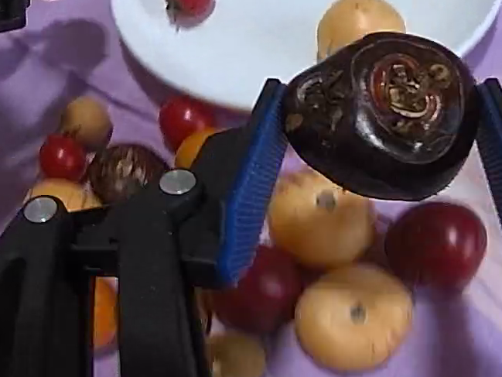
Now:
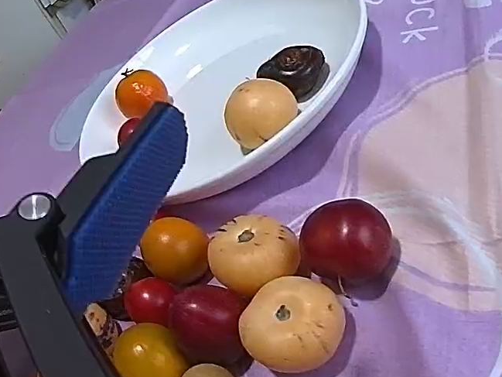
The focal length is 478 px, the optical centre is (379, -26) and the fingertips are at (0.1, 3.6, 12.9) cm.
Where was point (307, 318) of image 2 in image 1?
[386, 327]
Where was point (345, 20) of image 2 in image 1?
out of view
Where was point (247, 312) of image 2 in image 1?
[310, 294]
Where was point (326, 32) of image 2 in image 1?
out of view
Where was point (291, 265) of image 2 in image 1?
[368, 248]
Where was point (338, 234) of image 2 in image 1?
[443, 241]
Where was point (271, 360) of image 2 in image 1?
[325, 354]
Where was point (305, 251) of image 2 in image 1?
[396, 244]
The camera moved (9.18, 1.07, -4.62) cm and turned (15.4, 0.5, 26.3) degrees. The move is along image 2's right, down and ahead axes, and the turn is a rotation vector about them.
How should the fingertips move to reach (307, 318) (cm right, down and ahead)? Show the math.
In image 1: (386, 327)
Lens distortion: too large to triangulate
Depth by eye ≈ 14.7 cm
Right of the camera ≈ -2.8 cm
Down from the camera ≈ 13.2 cm
From the fingertips = (right, down, depth) − fingertips = (-2.8, 13.2, 14.7) − (0.1, 3.6, 12.9) = (-2.9, 9.6, 1.8) cm
Would closing now pinch that exact spot? no
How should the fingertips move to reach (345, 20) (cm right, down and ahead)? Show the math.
In image 1: out of view, so can't triangulate
Depth by eye ≈ 35.2 cm
Right of the camera = (x − centre x) × depth / focal length = (345 − 379) × 35.2 / 478 = -2.5 cm
Down from the camera = (y − centre y) × depth / focal length = (20 − (-26)) × 35.2 / 478 = 3.4 cm
From the fingertips = (right, down, depth) − fingertips = (-2.5, 3.4, 35.2) − (0.1, 3.6, 12.9) = (-2.6, -0.2, 22.3) cm
Would closing now pinch that exact spot? no
